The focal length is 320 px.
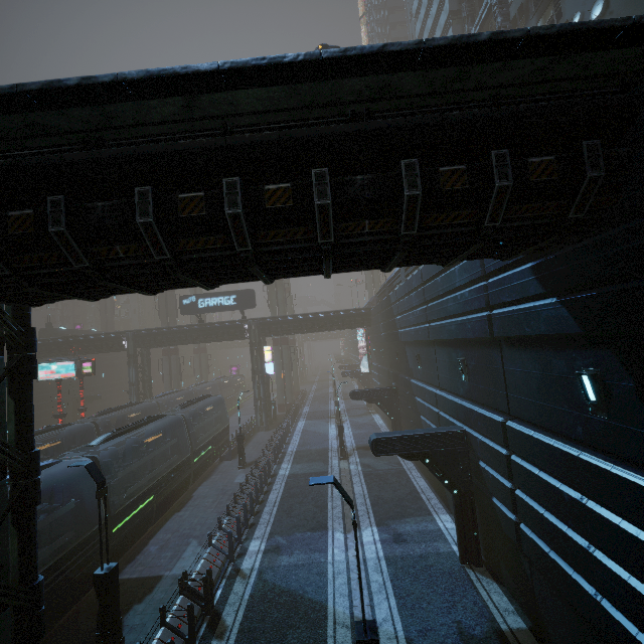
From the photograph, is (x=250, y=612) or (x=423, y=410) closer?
(x=250, y=612)

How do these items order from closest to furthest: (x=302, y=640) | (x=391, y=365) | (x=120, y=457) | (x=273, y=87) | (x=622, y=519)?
(x=273, y=87) < (x=622, y=519) < (x=302, y=640) < (x=120, y=457) < (x=391, y=365)

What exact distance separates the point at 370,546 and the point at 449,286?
1123cm

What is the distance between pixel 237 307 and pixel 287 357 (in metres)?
13.9

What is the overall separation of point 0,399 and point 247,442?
24984mm

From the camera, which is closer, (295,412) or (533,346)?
(533,346)

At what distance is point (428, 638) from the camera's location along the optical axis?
9180mm

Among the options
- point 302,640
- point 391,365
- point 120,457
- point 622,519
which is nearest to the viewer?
point 622,519

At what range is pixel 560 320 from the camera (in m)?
6.66

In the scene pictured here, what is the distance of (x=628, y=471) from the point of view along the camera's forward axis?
218 inches

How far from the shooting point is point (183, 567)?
1335 centimetres

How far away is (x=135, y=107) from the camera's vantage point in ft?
14.6

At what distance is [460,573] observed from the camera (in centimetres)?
1155

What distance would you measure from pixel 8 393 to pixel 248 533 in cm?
1199

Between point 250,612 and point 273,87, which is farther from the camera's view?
point 250,612

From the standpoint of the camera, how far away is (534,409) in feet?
26.8

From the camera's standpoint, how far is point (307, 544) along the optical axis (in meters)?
14.0

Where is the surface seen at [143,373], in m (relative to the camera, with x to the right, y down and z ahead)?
(-20.19, 5.86, 36.41)

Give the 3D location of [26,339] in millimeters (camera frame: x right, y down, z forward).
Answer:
(-7226, 431, 7879)

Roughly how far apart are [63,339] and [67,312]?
51726 mm

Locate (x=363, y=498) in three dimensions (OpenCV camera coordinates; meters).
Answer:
(2.30, 9.71, 17.70)

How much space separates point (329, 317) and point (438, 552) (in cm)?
2412

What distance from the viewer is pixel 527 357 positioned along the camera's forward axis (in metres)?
8.25
